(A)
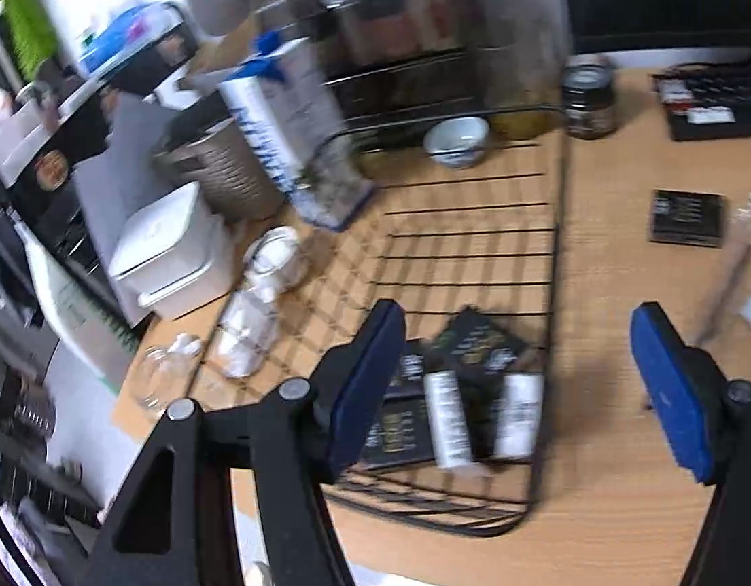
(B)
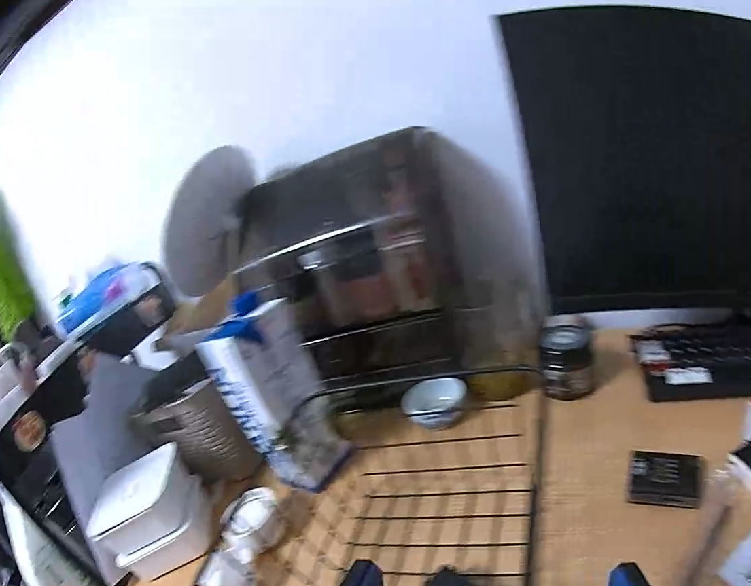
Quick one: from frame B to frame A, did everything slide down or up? up
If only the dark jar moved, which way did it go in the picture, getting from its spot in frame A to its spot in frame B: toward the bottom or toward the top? toward the bottom
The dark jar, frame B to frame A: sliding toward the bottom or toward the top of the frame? toward the top
